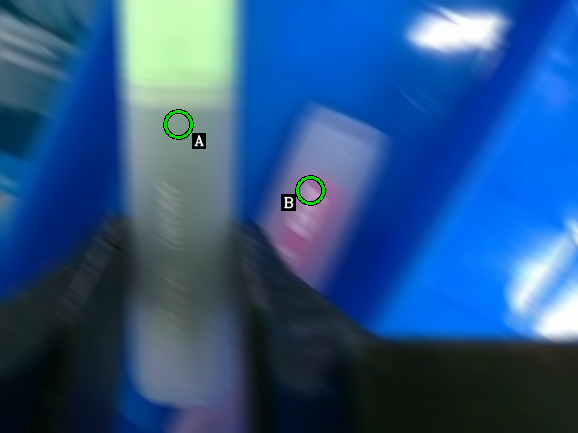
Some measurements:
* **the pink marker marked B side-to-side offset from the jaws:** 31 mm to the right
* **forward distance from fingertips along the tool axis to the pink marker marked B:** 17 mm
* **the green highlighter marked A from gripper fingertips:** 34 mm
